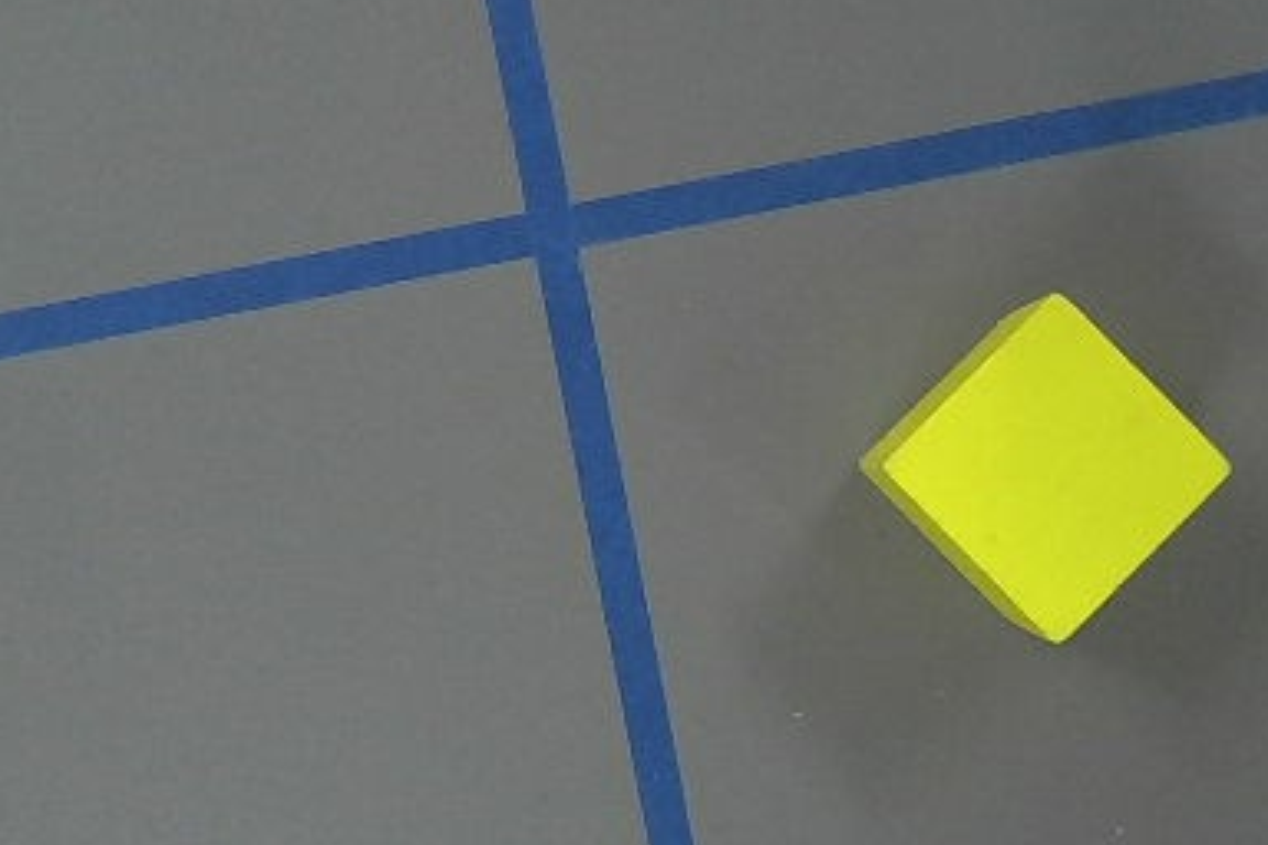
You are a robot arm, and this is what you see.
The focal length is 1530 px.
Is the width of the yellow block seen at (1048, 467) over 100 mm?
nope
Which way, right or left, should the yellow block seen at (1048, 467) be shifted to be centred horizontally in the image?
left
